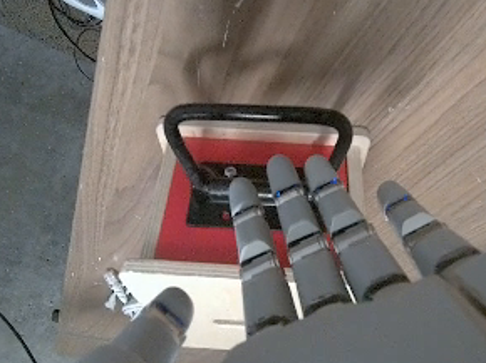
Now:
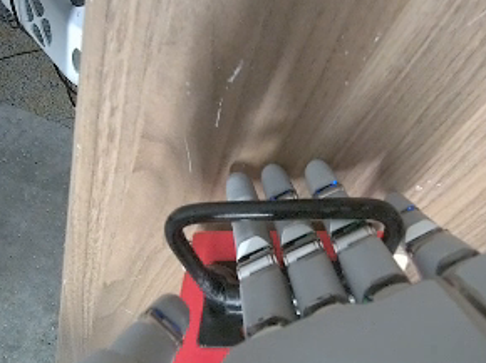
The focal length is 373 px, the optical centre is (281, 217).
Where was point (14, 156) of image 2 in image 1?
out of view
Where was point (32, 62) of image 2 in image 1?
out of view
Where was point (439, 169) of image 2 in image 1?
[408, 93]
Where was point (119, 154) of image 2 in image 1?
[138, 68]
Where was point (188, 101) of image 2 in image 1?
[200, 22]
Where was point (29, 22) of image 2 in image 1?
out of view
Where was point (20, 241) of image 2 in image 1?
[12, 163]
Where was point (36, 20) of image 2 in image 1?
out of view
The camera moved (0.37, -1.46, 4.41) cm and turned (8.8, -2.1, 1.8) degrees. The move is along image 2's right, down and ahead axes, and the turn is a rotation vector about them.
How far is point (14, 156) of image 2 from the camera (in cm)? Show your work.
Same point in image 1: out of view, so can't triangulate
Depth: about 105.8 cm
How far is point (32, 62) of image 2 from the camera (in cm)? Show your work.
Same point in image 1: out of view, so can't triangulate
Depth: about 105.3 cm
